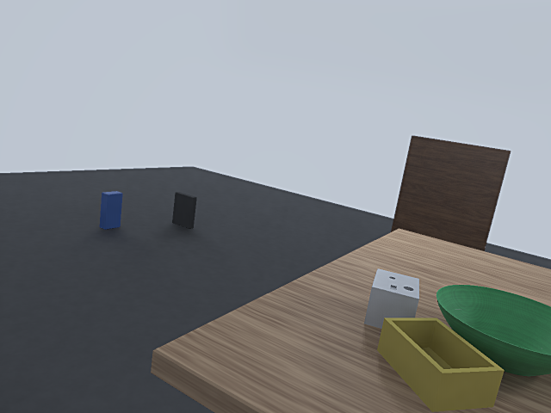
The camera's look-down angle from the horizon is 12 deg.
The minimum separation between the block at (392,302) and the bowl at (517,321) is 0.8 in.
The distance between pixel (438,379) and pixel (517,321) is 10.4 in.
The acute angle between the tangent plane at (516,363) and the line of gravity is 44 deg.
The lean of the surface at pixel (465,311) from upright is 45 deg.
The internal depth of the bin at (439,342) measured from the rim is 1.4 in.
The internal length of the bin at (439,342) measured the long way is 3.7 in.
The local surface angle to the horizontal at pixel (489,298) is 55 deg.
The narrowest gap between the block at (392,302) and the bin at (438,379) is 1.1 in.
